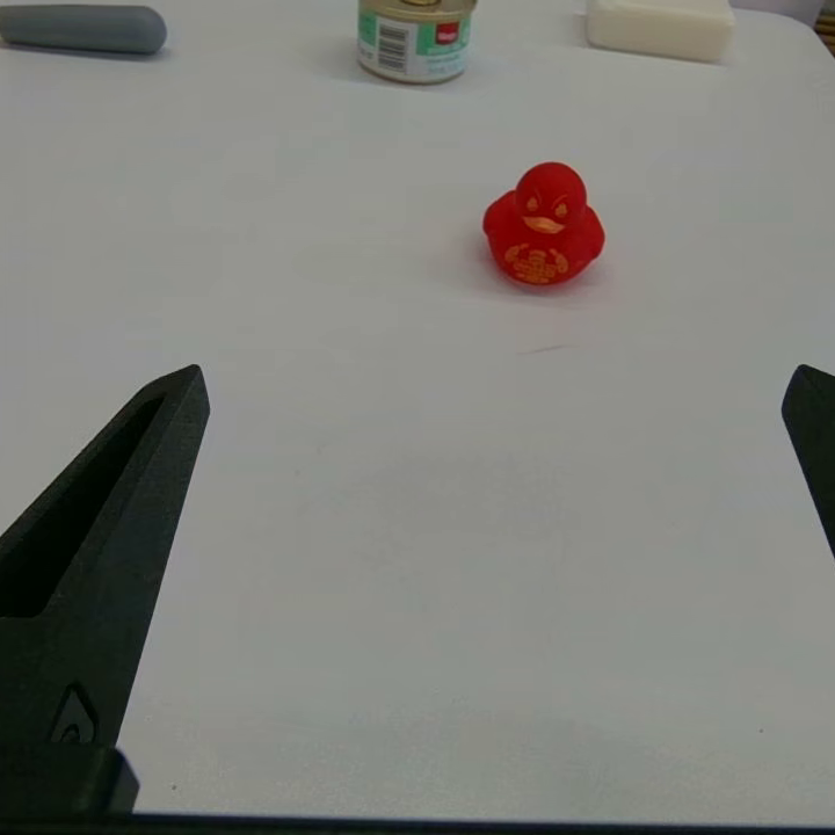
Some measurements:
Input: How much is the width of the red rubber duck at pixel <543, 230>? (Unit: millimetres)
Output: It's about 48 millimetres across.
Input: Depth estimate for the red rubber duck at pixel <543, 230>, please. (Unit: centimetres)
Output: The depth is 33.2 centimetres.
